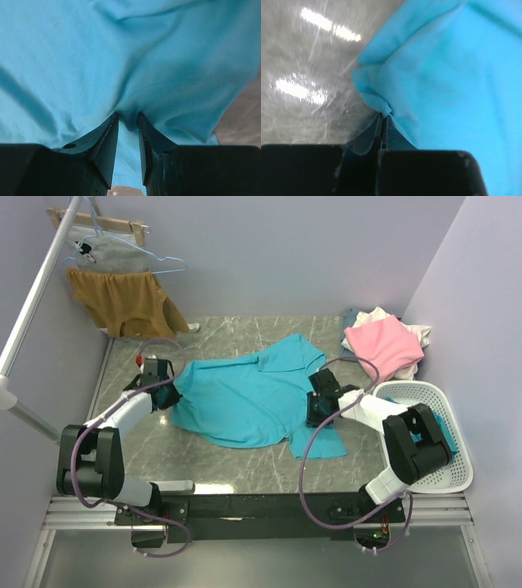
Sideways distance, fingertips to the turquoise t-shirt at pixel <122, 53> in centimetres?
=> 0.3 centimeters left
Does the TCP fall short of the turquoise t-shirt at pixel <122, 53> after 4 centimeters along its heading?
1. Yes
2. No
=> 2
